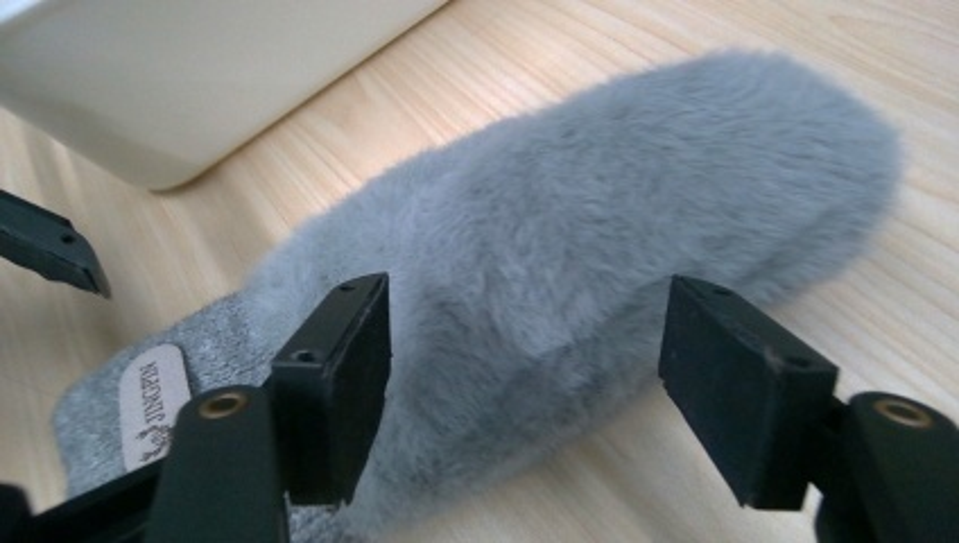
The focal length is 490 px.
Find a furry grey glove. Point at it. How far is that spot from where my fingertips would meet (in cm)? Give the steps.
Where the fingertips would meet: at (517, 300), depth ≈ 11.2 cm
Furry grey glove: at (711, 170), depth ≈ 13.0 cm
Forward = object depth - fingertip depth = 13.0 - 11.2 = 1.8 cm
Right of the fingertips ≈ 5.3 cm
Down from the fingertips ≈ -3.3 cm
Total distance = √(forward² + right² + down²) = √(1.8² + 5.3² + (-3.3)²) = 6.5 cm
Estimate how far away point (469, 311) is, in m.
0.130
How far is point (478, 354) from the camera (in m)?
0.128
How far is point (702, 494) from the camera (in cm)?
14.2
